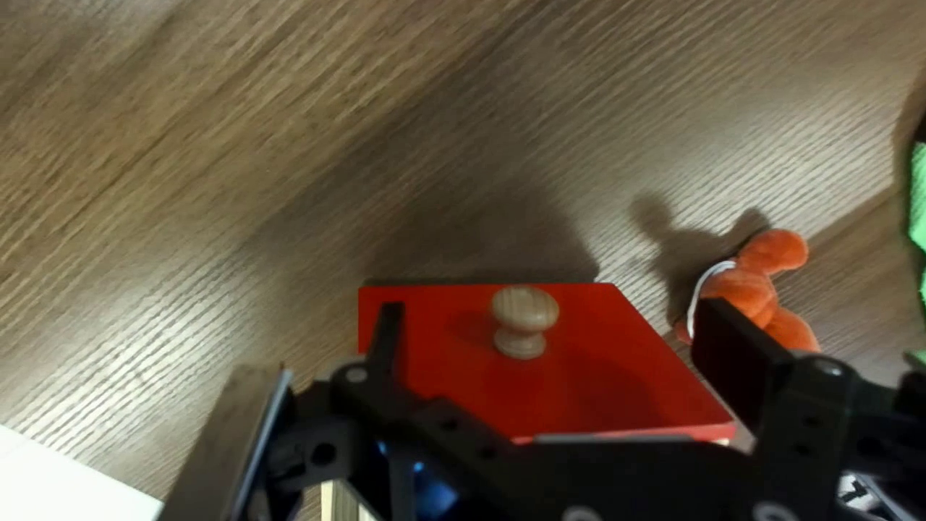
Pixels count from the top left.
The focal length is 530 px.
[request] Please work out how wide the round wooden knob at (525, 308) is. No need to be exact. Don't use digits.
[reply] nineteen millimetres
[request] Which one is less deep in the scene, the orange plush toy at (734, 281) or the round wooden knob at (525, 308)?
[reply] the round wooden knob
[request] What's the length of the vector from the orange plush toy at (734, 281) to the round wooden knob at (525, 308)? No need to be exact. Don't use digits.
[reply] ninety-two millimetres
